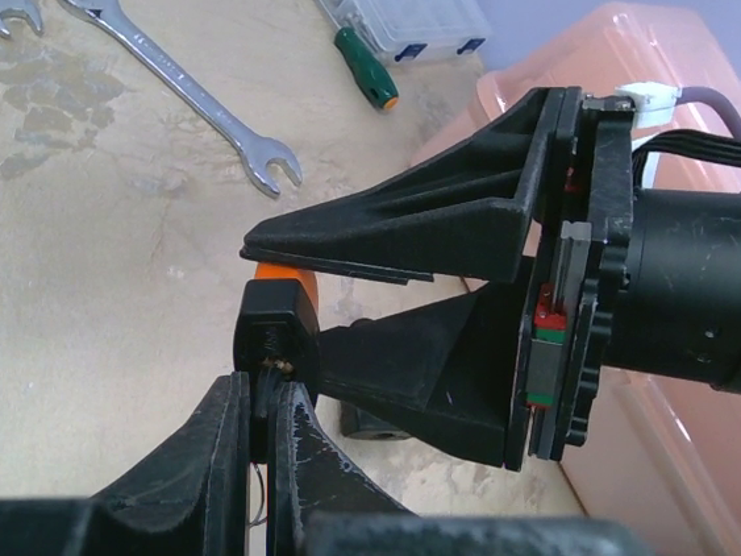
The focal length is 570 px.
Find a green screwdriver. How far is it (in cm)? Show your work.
Pixel: (370, 74)
Opposite edges: (337, 34), (394, 105)
Apparent span = √((394 − 337)² + (105 − 34)²) = 91 px
Real span ≈ 8.9 cm
Depth = focal length × real span / apparent span = 570 × 8.9 / 91 = 55.7 cm
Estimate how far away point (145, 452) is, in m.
0.32
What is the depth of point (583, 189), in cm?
16.1
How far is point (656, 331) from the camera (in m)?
0.15
